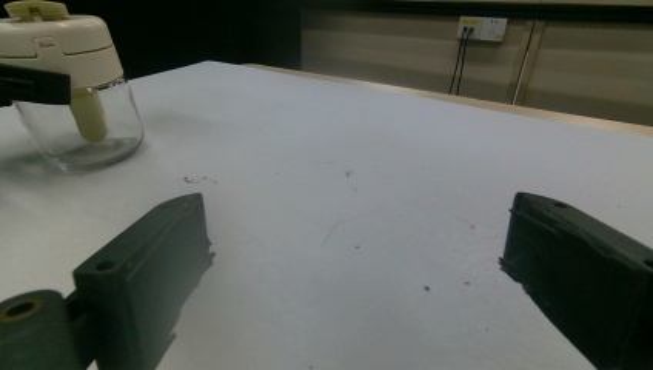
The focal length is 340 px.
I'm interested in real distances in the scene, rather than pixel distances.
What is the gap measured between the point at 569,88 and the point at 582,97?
0.193 ft

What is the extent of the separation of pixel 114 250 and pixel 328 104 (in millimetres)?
379

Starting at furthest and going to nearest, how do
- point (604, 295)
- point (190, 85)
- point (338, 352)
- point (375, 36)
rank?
point (375, 36), point (190, 85), point (338, 352), point (604, 295)

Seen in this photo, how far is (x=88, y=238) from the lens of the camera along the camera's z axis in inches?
8.41

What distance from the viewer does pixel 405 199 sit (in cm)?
24.3

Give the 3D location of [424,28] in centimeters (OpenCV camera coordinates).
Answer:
(41.1, -65.2, 139.3)

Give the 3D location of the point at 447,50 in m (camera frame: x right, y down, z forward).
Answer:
(0.505, -0.559, 1.387)

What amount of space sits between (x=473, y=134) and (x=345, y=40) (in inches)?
55.00

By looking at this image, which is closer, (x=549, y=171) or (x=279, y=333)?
(x=279, y=333)

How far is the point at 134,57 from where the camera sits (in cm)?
85.1

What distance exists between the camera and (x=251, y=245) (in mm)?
204

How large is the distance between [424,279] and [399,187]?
0.09 metres

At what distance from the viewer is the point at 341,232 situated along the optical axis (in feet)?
0.70

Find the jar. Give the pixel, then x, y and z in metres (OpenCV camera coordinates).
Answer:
(73, 93), at (-0.198, -0.071, 0.260)

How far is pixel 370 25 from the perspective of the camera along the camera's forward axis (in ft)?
4.89

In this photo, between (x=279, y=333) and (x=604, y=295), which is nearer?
(x=604, y=295)

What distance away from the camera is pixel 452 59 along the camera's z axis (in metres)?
1.40

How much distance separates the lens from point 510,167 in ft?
0.92
